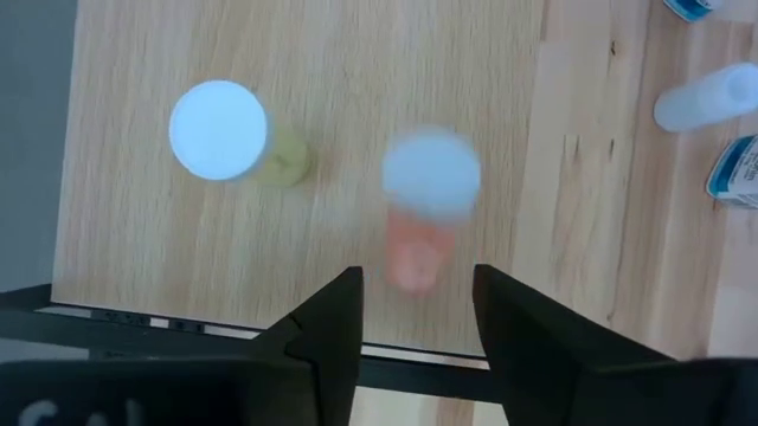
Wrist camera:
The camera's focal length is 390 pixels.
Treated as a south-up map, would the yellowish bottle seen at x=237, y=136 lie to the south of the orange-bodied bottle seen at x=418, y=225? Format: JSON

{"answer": "yes"}

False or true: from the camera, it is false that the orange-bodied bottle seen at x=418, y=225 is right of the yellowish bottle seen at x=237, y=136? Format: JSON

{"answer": "false"}

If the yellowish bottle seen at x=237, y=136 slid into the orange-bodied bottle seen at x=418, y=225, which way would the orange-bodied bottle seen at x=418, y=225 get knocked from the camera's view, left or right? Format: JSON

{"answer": "right"}

